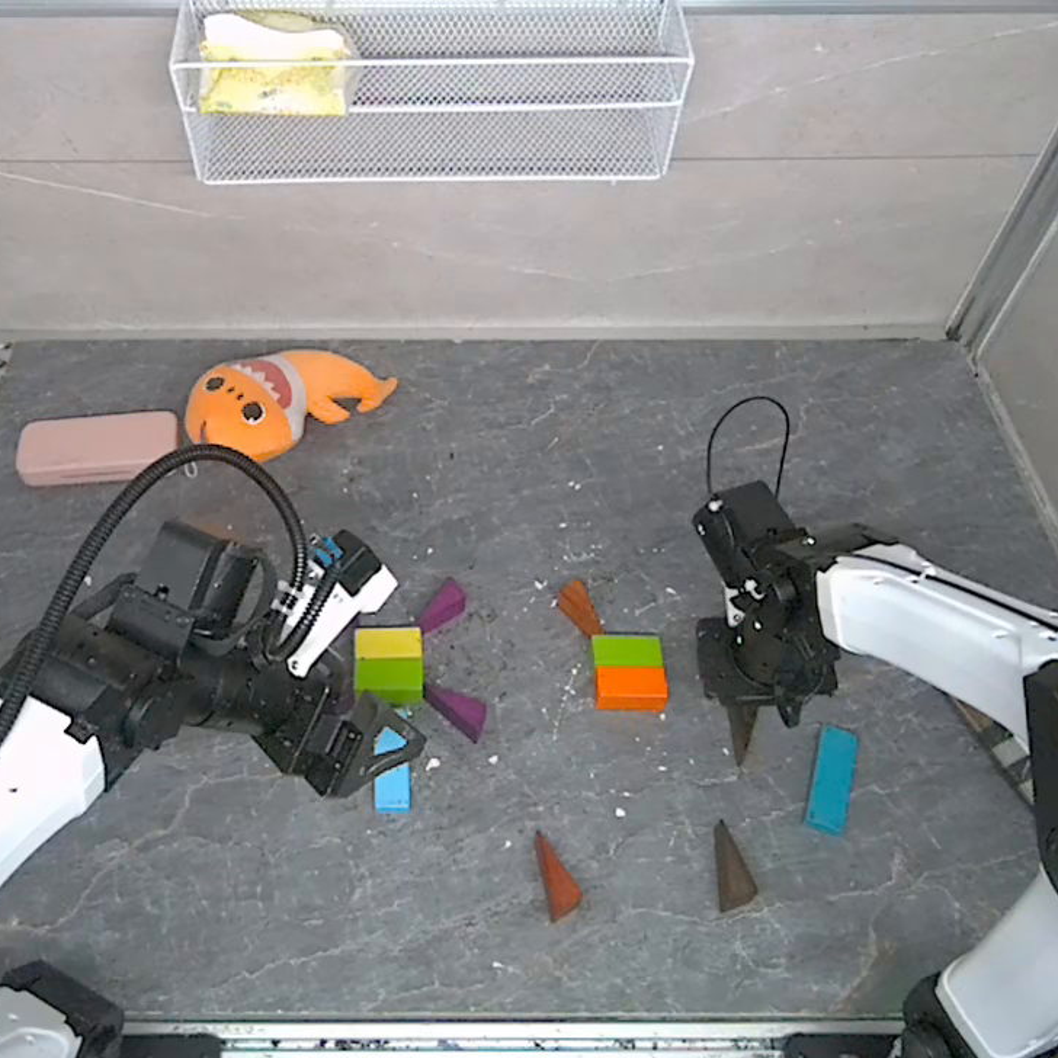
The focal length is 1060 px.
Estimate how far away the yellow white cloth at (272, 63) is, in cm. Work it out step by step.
Edge pixels: (196, 63), (348, 63)
Actual span ≈ 12.6 cm
Span in pixels = 348 − 196 = 152 px
Distance = focal length × actual span ÷ span in pixels = 1060 × 12.6 ÷ 152 = 87.9 cm
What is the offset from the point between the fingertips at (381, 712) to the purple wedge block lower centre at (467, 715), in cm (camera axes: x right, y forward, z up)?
7.0, 16.8, -4.8
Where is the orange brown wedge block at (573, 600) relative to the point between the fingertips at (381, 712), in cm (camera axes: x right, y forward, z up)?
17.3, 23.6, 4.1
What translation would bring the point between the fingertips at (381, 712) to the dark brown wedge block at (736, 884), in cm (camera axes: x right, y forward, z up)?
27.3, 6.5, -15.0
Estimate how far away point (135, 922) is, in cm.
83.2
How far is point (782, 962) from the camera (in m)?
0.81
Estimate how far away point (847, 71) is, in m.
1.02
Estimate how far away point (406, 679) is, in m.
0.93
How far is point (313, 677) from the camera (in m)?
0.66
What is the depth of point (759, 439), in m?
1.14
